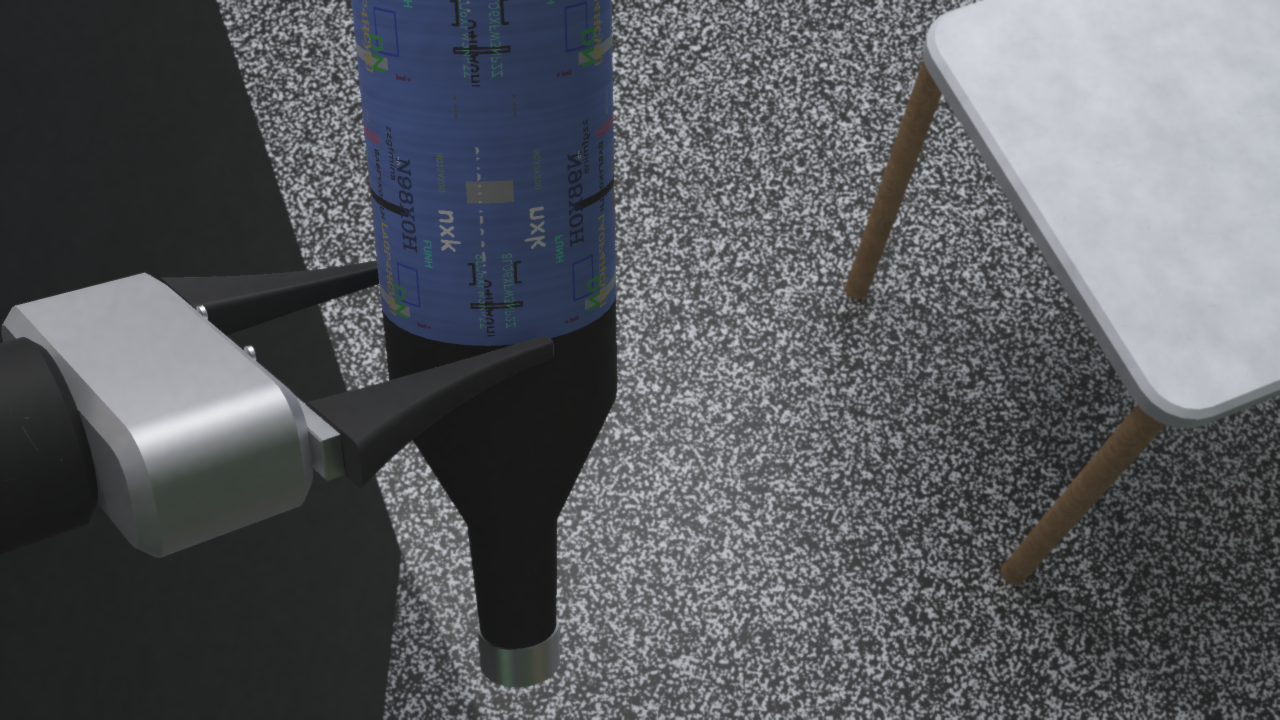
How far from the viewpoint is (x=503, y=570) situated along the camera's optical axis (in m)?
0.493

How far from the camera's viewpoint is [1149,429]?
1161 millimetres

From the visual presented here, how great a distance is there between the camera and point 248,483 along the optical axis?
1.186ft

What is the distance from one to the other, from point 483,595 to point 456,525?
1046 millimetres

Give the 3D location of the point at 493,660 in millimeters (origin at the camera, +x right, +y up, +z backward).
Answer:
(-53, -109, -515)

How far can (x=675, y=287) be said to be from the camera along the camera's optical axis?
1.680 metres

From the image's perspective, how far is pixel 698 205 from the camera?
1.733 meters

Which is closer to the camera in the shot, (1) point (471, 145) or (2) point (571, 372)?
(1) point (471, 145)

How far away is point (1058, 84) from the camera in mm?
1259

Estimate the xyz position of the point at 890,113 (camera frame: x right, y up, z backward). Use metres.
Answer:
(0.320, 0.315, -1.808)

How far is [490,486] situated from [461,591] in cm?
107.1

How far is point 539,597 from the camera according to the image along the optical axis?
0.503 metres

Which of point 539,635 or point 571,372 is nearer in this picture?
point 571,372

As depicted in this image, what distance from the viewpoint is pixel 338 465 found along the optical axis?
373mm

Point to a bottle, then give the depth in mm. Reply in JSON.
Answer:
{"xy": [498, 269], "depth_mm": 417}

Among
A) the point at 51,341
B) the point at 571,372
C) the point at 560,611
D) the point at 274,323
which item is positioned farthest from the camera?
the point at 560,611

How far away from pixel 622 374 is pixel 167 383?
1.261 metres

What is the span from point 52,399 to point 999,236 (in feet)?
4.921
